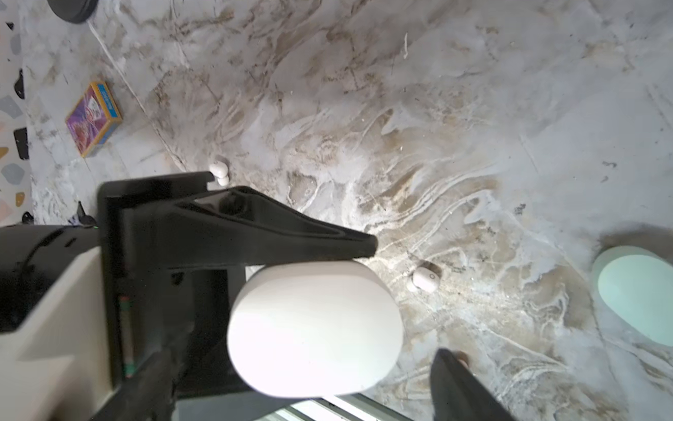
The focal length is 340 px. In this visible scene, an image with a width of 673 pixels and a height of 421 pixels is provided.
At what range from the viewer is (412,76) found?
10.85 inches

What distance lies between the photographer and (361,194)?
0.315 m

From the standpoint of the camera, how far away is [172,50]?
0.363m

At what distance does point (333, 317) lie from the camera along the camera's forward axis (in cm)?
11.7

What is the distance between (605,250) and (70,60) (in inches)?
25.08

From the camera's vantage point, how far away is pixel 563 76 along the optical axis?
9.47 inches

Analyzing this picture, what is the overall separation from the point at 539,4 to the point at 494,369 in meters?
0.260

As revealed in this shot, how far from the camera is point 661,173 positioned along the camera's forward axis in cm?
23.5

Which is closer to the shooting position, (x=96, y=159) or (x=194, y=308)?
(x=194, y=308)

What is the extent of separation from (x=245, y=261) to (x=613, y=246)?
255 mm

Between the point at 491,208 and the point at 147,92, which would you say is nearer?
the point at 491,208

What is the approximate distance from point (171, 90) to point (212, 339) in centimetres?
33.1

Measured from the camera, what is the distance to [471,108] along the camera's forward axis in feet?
0.871

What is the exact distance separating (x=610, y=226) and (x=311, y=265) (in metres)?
0.231

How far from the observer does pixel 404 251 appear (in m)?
0.312

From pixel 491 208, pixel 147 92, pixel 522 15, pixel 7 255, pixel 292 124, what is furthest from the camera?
pixel 147 92

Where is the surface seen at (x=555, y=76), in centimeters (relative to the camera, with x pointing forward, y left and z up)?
(24.2, -14.8, 8.7)

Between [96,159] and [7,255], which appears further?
[96,159]

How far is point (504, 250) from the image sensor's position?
281 mm

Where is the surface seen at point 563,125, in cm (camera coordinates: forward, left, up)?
(24.7, -15.4, 5.6)

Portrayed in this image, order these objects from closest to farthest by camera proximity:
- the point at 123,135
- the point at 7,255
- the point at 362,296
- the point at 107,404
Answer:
the point at 107,404, the point at 362,296, the point at 7,255, the point at 123,135

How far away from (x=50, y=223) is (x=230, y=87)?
0.450 meters

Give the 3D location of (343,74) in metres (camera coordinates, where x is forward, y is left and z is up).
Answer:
(0.296, -0.005, 0.113)
